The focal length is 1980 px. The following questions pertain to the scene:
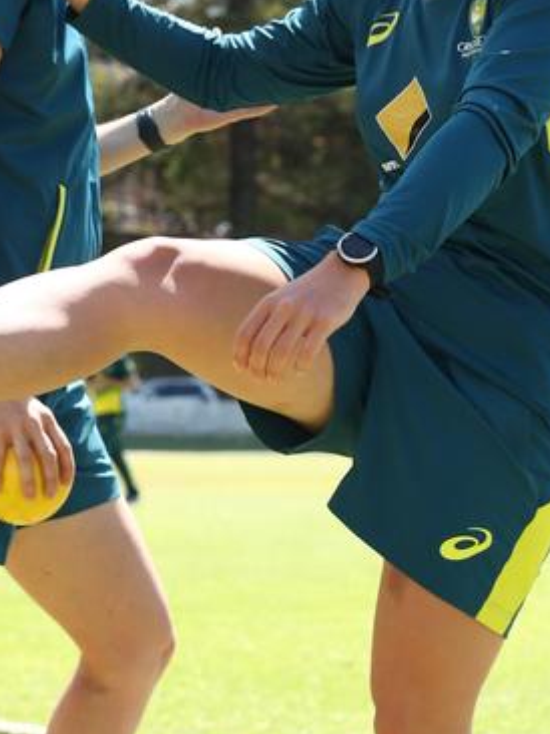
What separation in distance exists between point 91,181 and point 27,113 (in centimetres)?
24

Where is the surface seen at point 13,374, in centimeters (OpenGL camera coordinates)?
(-36, -1, -275)

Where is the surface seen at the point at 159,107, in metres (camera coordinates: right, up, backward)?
(-0.24, 0.53, -4.04)

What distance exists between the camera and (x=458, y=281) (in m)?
3.12

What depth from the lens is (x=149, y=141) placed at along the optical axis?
13.4ft

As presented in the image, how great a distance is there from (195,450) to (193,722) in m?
31.2

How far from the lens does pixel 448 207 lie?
2847 mm

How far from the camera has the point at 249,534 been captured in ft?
53.4

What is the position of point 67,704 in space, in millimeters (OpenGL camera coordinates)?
(-390, -636, -3712)

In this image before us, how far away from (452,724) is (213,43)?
4.51ft

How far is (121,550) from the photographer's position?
11.9 ft

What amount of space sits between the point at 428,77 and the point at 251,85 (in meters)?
0.51

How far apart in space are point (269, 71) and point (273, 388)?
3.19 ft

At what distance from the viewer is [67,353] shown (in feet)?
9.16

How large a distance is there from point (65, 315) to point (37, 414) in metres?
0.38

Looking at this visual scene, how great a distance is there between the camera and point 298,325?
2760 mm

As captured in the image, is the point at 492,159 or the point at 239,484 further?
the point at 239,484

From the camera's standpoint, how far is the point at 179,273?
9.63ft

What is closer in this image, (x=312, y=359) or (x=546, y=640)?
(x=312, y=359)

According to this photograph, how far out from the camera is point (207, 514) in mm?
18892

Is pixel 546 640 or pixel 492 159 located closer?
pixel 492 159

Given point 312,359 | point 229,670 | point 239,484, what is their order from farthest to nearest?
point 239,484
point 229,670
point 312,359

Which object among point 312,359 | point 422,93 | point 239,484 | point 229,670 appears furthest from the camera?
point 239,484
